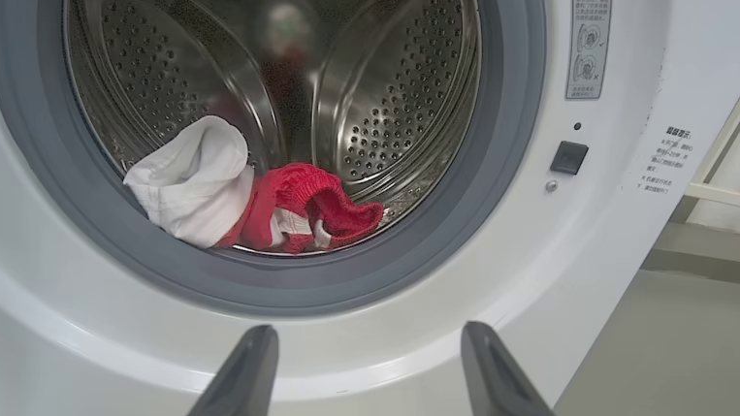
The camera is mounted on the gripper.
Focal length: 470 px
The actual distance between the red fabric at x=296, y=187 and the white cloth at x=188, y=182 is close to 84 millimeters.
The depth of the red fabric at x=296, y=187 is 388 millimeters.
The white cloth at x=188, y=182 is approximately 93 millimeters in width.
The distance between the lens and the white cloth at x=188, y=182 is 373 millimeters.
